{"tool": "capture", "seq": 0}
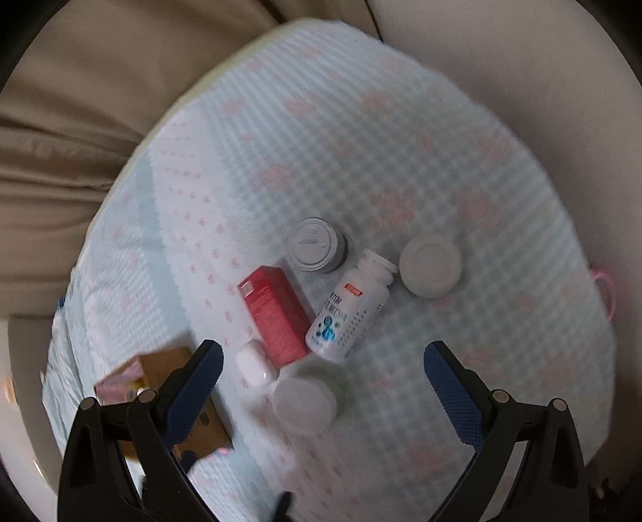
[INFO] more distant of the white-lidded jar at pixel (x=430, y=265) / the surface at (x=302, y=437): the surface at (x=302, y=437)
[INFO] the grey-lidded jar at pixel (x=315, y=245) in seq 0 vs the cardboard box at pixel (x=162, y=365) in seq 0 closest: the grey-lidded jar
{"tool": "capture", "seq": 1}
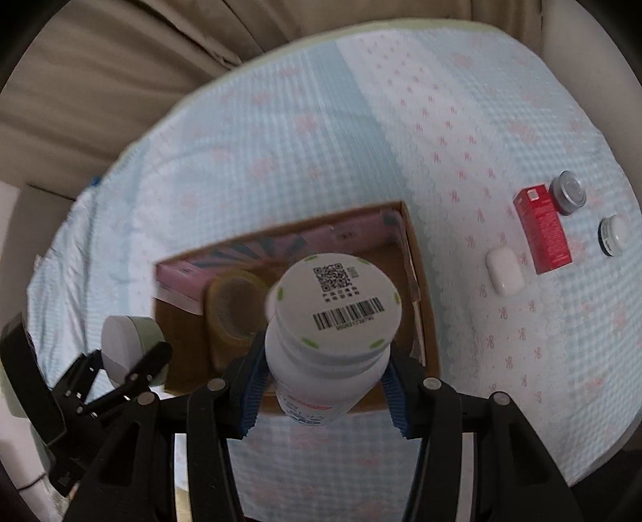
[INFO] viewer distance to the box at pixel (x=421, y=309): 7 in
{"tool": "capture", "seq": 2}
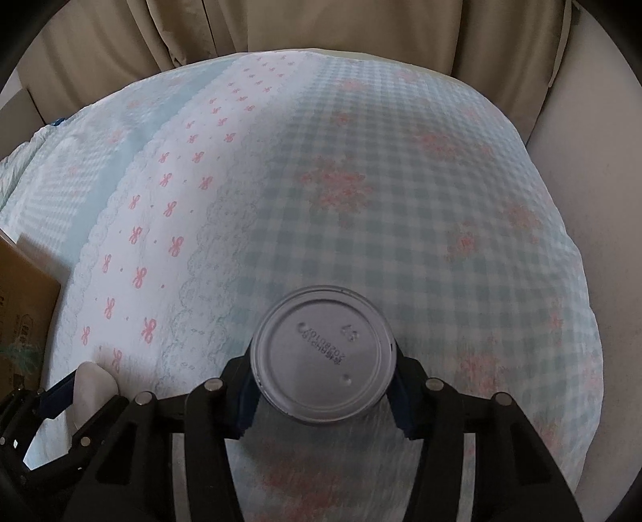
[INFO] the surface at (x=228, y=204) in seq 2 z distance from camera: 6 in
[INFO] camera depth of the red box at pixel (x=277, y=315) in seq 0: 9 in
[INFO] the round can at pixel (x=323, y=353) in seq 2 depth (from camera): 3 in
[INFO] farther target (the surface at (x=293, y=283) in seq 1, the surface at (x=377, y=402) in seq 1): the surface at (x=377, y=402) in seq 1
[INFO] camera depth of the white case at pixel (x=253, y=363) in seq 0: 11 in
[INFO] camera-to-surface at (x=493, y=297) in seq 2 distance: 5 in
